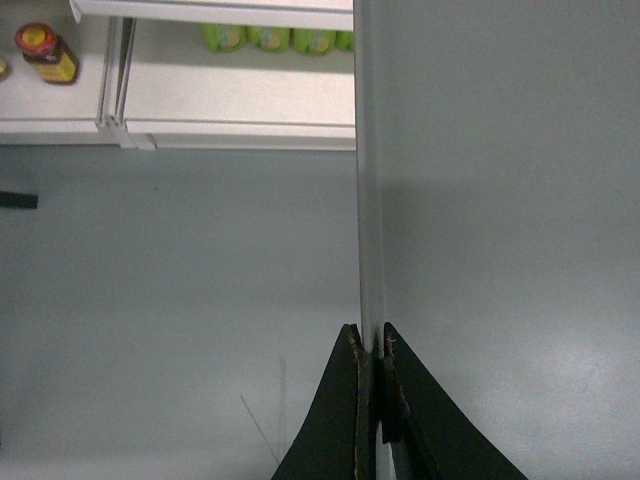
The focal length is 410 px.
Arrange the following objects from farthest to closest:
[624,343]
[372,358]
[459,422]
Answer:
[624,343] > [372,358] > [459,422]

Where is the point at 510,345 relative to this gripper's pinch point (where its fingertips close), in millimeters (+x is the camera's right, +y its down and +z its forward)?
(39, 3, 6)

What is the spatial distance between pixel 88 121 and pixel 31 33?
0.571ft

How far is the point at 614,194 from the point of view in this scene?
12.7cm

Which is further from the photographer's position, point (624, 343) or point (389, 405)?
point (624, 343)

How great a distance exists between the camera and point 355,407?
0.071 m

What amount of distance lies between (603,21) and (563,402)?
128 millimetres

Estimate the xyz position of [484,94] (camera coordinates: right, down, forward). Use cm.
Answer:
(4.8, -4.8, 12.5)

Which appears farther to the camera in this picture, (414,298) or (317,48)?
(317,48)

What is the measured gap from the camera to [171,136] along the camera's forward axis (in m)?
0.918

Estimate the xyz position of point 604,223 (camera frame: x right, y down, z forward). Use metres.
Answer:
(0.085, -0.007, 0.123)

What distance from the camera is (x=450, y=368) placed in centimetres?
10.3

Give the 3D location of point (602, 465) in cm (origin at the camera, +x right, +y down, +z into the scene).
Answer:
(7.5, 6.0, 11.0)

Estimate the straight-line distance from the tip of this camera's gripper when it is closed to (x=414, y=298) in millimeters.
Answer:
22

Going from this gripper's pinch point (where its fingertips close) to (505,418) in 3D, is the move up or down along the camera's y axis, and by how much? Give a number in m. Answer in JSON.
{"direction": "down", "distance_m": 0.022}

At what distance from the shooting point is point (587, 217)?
0.122 m

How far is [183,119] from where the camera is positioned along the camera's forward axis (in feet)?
2.913

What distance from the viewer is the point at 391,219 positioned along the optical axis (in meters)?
0.114

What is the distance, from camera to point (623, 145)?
13.3 cm

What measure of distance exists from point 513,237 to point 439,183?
2.8 centimetres

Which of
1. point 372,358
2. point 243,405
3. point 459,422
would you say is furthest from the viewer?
point 243,405

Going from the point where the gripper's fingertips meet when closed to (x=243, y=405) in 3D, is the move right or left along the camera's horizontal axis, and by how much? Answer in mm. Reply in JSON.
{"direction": "left", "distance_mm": 187}

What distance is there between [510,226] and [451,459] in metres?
0.077

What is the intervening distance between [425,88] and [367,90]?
33 millimetres

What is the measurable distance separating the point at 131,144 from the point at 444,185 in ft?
3.227

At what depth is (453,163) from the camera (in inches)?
4.49
